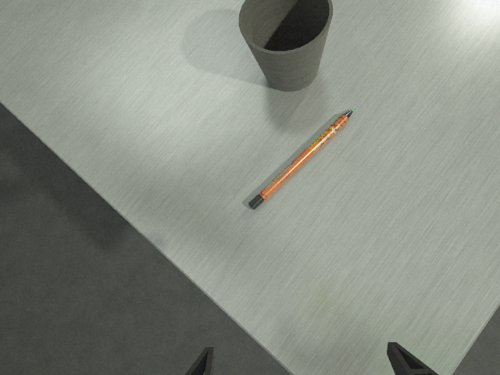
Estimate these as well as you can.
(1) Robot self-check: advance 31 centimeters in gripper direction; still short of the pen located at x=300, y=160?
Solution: no
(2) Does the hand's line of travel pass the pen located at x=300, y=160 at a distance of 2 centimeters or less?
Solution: no
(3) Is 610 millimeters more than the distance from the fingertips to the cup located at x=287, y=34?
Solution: yes
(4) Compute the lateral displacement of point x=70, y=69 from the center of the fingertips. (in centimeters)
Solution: 24 centimeters left
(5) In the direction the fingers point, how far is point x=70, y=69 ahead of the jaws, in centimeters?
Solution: 36 centimeters
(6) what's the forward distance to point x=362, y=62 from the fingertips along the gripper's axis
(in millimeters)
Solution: 279 millimeters
